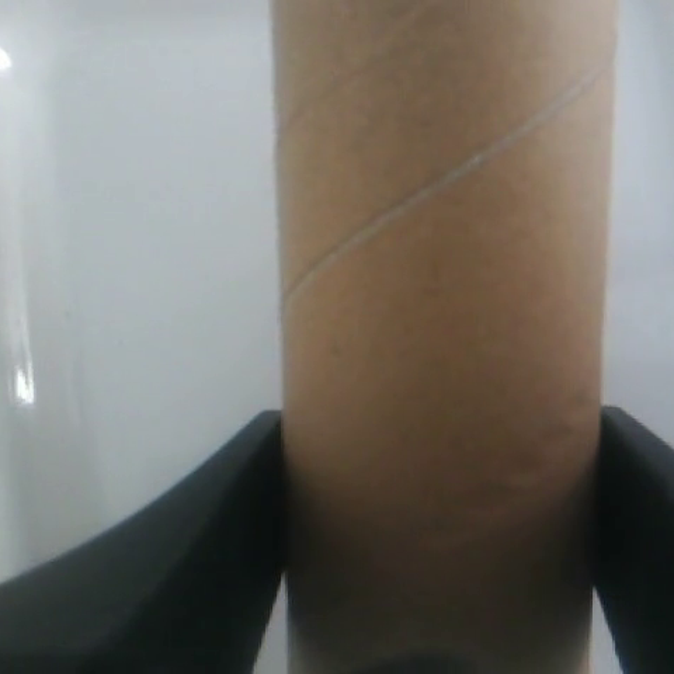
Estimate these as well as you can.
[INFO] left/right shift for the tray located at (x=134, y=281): 0.071 metres left
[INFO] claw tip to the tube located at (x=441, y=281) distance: 0.048 metres
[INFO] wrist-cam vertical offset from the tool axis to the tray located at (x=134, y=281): 0.021 metres up
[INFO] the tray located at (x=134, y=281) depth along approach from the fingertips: 0.050 metres
